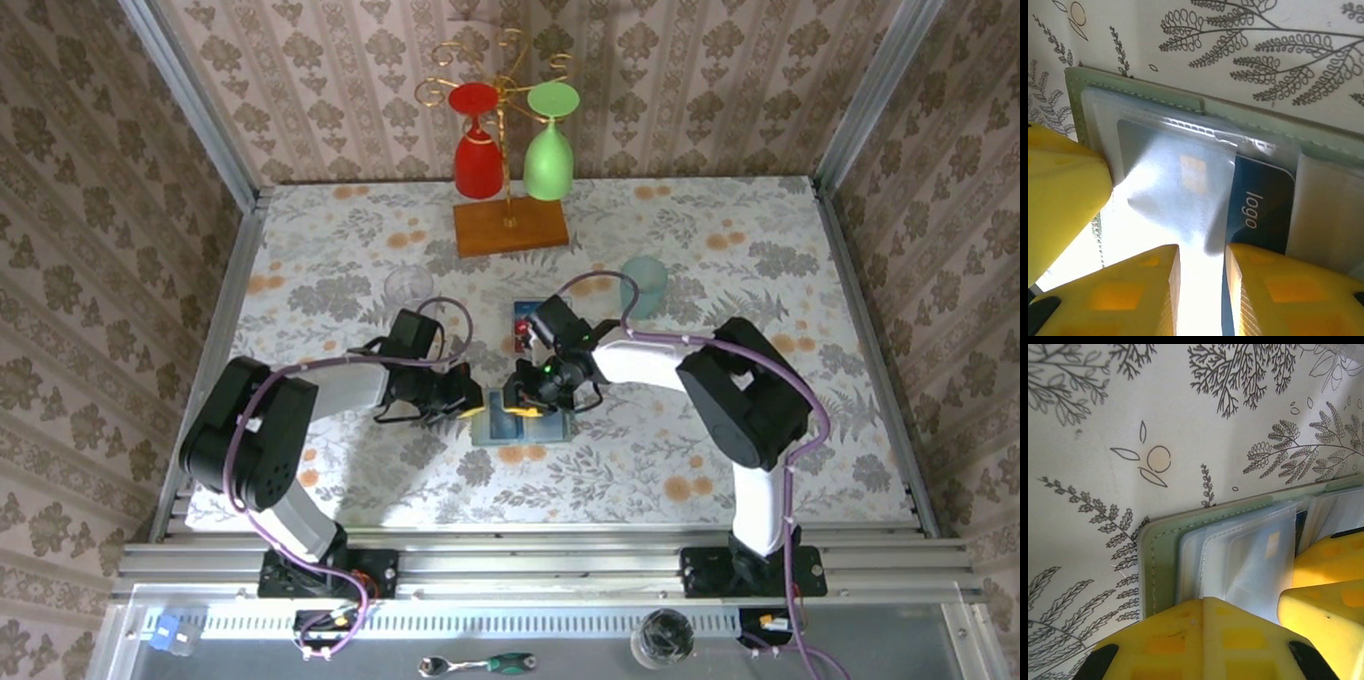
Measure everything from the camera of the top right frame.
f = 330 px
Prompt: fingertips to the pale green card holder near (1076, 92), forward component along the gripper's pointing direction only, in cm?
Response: Depth-wise, along the approach, the pale green card holder near (1076, 92) lies in front of the fingers by 4.3 centimetres.

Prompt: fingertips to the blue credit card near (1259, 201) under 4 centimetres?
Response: Yes.

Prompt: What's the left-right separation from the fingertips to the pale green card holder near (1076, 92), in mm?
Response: Centering the tool tip on the pale green card holder near (1076, 92) calls for a sideways translation of 46 millimetres to the left.

